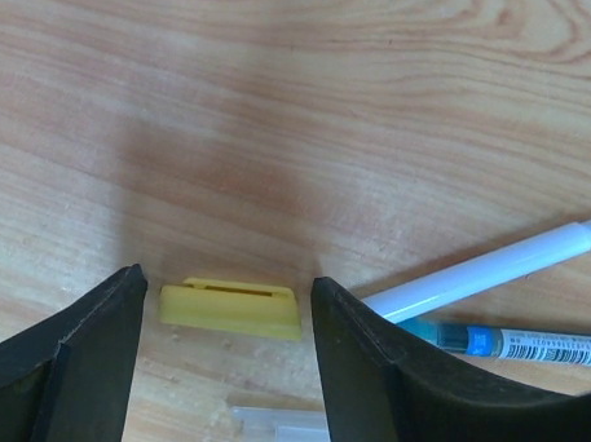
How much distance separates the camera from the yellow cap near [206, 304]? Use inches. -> Depth: 5.8 in.
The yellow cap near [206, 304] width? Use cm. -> Maybe 1.4 cm.
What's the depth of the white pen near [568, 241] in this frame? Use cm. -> Around 14.2 cm.
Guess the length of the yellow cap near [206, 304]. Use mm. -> 40 mm.
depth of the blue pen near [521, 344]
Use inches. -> 5.8 in or so.
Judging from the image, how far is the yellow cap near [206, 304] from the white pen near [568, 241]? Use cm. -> It's about 10.5 cm.
